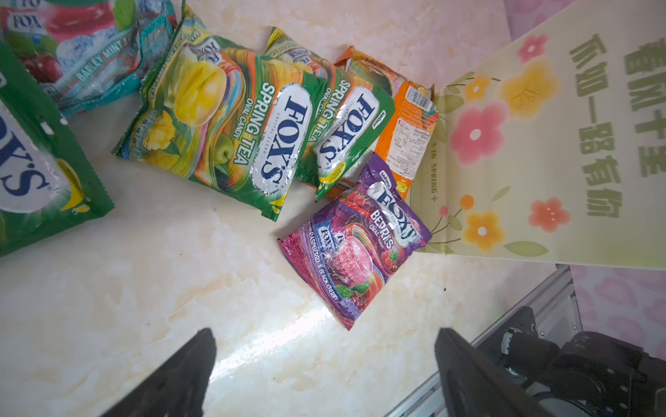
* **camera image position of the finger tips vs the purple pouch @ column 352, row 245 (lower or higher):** Lower.
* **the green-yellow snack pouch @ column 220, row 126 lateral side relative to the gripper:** Left.
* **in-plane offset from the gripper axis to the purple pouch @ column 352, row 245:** Right by 1 inch; down by 2 inches.
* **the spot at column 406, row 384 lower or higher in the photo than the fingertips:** Lower.
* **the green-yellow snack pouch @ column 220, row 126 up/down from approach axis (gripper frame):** Up by 2 inches.
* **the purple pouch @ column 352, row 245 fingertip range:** 6 inches.
